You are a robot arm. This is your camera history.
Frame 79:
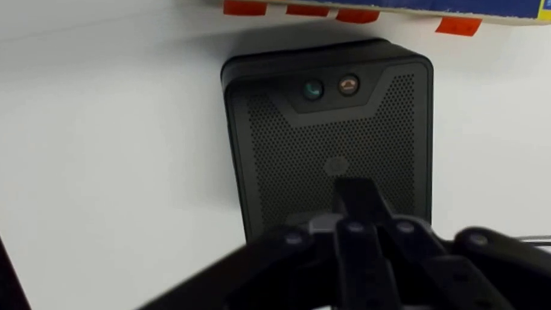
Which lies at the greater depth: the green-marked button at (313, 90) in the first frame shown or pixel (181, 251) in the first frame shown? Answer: pixel (181, 251) in the first frame shown
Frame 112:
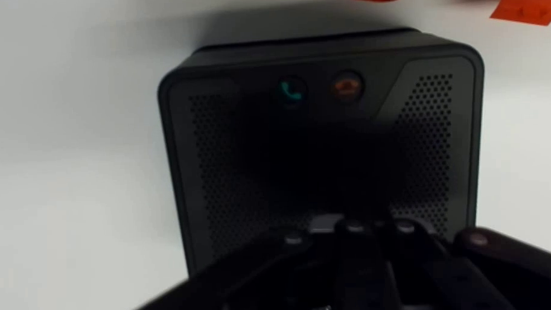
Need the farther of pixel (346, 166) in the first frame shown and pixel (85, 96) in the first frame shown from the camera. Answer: pixel (85, 96) in the first frame shown
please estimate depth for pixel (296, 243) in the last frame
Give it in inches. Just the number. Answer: 4.6
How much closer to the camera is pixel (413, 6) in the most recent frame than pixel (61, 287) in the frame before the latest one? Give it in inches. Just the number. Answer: 5.1
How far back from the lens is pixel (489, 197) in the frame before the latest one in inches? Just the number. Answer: 14.3
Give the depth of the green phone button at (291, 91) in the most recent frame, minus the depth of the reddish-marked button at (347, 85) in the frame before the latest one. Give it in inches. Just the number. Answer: -3.4
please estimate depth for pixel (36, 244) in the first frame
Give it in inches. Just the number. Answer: 13.1
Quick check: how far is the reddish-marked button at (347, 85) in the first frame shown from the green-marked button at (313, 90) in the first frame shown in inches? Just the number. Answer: 0.8
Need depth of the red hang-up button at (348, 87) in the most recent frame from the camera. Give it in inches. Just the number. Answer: 6.3
